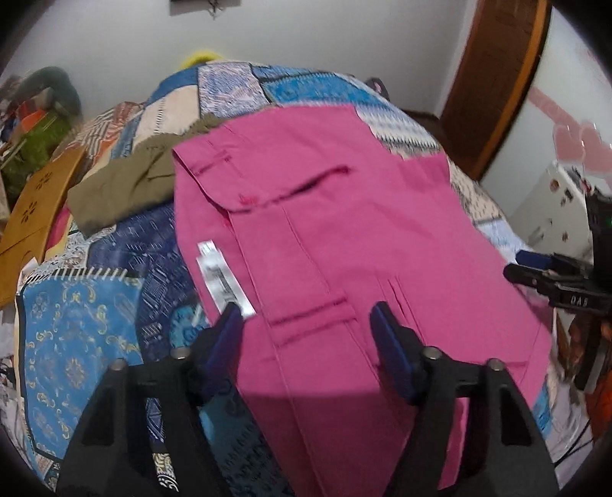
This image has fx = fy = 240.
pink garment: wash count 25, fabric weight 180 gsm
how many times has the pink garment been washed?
25 times
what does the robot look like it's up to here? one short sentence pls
It seems to be handling or folding a piece of clothing laid out on a bed.
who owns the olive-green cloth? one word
Unknown
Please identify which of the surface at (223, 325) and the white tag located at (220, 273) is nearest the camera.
the surface at (223, 325)
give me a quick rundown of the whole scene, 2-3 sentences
A pink garment is spread out over a bed covered in blue and cream patchwork-patterned fabric, with black gripper fingers in the foreground. An olive-green cloth and a wooden board with cutouts are on the left. A brown door and a wall with pink heart shapes are on the right, along with part of another black device.
